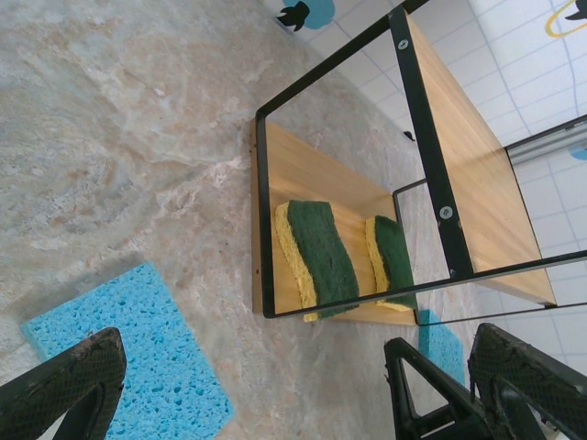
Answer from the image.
If the floor sponge seen at [318, 260] were knocked directly away from the light blue sponge seen at [174, 398], would it slide toward the right or left edge of the picture?
a) left b) right
b
If the photo were cut along a vertical line running between the light blue sponge seen at [174, 398] and the floor sponge seen at [318, 260], which piece would hold the light blue sponge seen at [174, 398], the left or right one?
a) right b) left
b
A rope from the camera is just long enough to reach the floor sponge seen at [318, 260]. Would it reach the light blue sponge seen at [174, 398] too?
a) no b) yes
b
If the camera focused exactly on the floor sponge seen at [318, 260], would the light blue sponge seen at [174, 398] be blurred because it lies behind the focus or in front of the focus?
a) behind the focus b) in front of the focus
b
